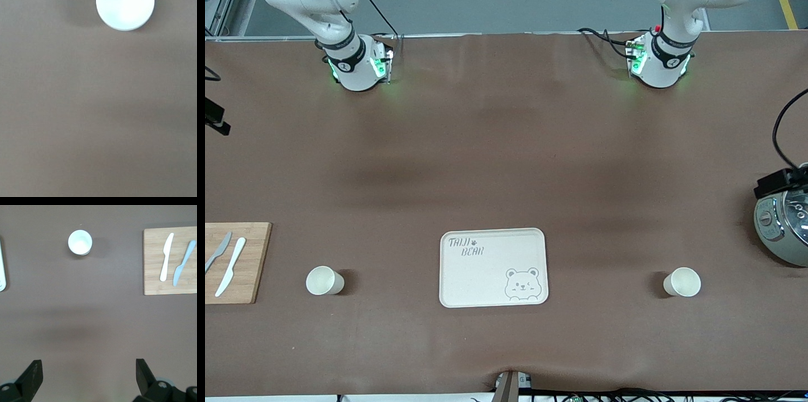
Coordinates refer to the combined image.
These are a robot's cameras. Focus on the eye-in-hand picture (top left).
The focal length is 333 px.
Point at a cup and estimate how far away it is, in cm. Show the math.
Position in the image: (125, 0)
Edge pixels: (96, 0), (155, 0)
Span in the image = 155 - 96 = 59 px
Actual span: about 8.0 cm
Depth = focal length * actual span / span in the image = 333 * 8.0 / 59 = 45.2 cm
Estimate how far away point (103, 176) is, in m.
0.583
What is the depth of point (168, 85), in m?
0.549
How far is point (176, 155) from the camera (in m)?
0.575
